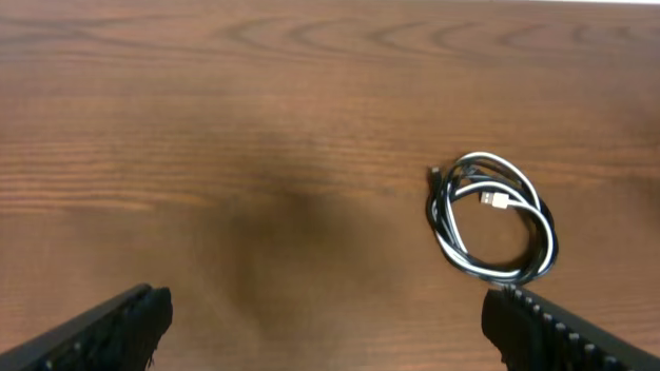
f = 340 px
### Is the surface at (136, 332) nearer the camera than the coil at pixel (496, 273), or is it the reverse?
the surface at (136, 332)

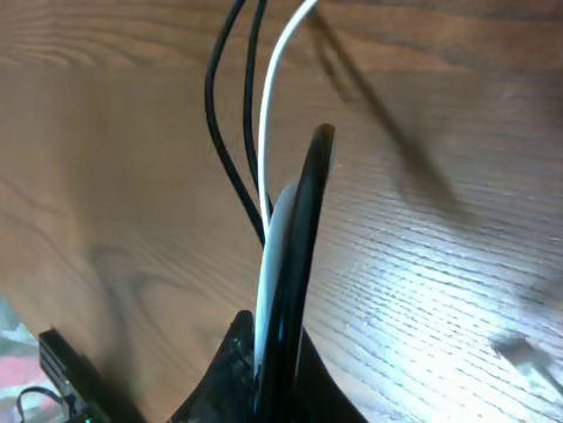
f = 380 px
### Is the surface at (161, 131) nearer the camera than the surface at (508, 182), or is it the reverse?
the surface at (508, 182)

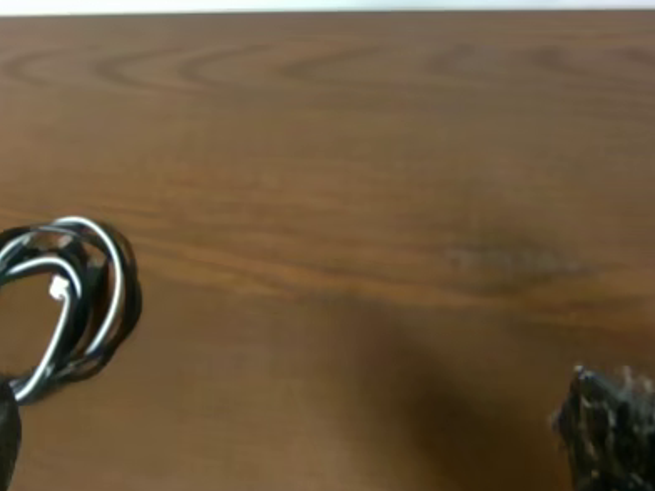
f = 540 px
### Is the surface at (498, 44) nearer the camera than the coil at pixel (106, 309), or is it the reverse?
the coil at pixel (106, 309)

